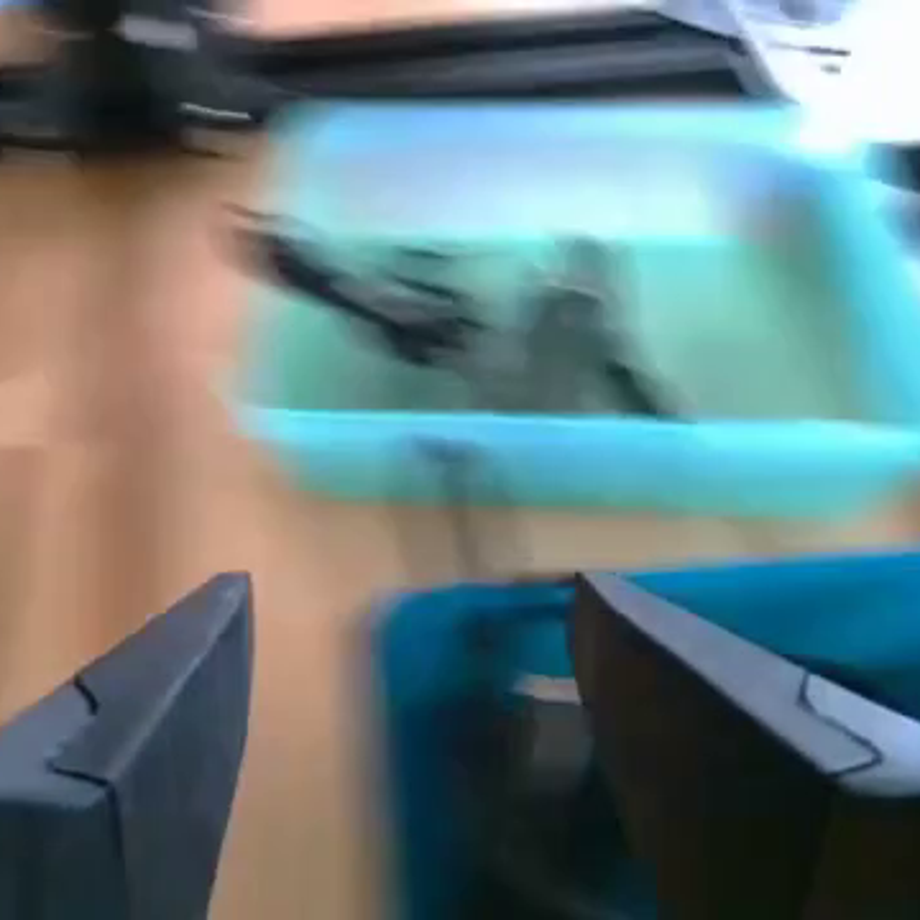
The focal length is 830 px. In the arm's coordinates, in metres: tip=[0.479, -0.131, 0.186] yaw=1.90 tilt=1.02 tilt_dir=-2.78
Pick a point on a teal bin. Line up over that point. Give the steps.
Teal bin: pixel (798, 356)
Going straight down, the gripper lands at: (413, 885)
Gap right in the image ≈ 0.182 m
Gap up in the image ≈ 0.211 m
Image right, in the arm's axes = (cos(yaw), sin(yaw)) = (cos(1.90), sin(1.90)) = (-0.323, 0.946)
Image up, in the arm's axes = (-sin(yaw), cos(yaw)) = (-0.946, -0.323)
Move = gap right × image right + gap up × image up = 0.182 × (-0.323, 0.946) + 0.211 × (-0.946, -0.323) = (-0.258, 0.104) m
New position = tip + move = (0.479, -0.131) + (-0.258, 0.104) = (0.221, -0.027) m
Length of the move = √((-0.258)² + 0.104²) = 0.278 m
Already lined up (within 0.02 m)? 0.278 ≥ 0.02, so no
